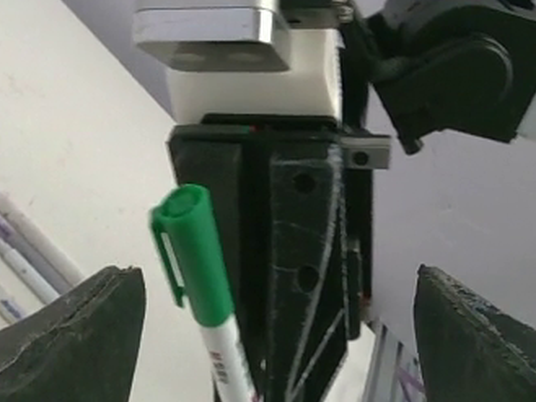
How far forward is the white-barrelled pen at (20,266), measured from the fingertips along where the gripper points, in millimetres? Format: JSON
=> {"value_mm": 158}
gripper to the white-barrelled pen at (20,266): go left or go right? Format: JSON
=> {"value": "left"}
